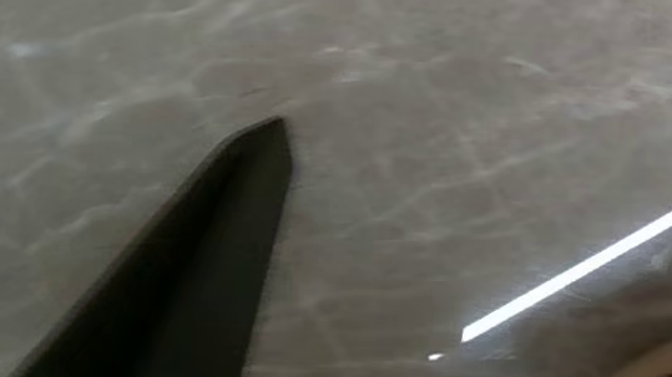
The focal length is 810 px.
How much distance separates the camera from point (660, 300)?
0.135 meters

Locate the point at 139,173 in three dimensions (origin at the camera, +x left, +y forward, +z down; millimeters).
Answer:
(31, 141, -3)

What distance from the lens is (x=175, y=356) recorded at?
8.6cm

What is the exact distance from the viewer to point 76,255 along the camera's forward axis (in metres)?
0.139

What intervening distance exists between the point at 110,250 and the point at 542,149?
0.073m

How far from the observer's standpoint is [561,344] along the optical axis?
0.441 feet

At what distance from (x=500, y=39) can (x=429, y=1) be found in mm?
14

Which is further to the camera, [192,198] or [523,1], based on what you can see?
[523,1]

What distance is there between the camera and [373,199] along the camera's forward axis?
0.139 metres

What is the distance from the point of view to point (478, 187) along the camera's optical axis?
13.9cm

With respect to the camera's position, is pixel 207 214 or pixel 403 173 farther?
pixel 403 173

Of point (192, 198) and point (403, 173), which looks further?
point (403, 173)

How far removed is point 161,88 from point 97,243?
2.7 cm

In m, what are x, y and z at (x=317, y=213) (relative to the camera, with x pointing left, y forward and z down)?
(0.003, 0.139, 0.004)

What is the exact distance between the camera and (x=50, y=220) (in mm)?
140

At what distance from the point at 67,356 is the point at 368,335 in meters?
0.060

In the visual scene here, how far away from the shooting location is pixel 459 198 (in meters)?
0.139

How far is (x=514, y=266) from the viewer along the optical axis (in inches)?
5.39

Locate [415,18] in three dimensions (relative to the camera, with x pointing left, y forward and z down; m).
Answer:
(-0.014, 0.145, -0.031)

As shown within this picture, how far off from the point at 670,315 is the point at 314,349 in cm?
6.1

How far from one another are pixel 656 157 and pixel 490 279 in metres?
0.038
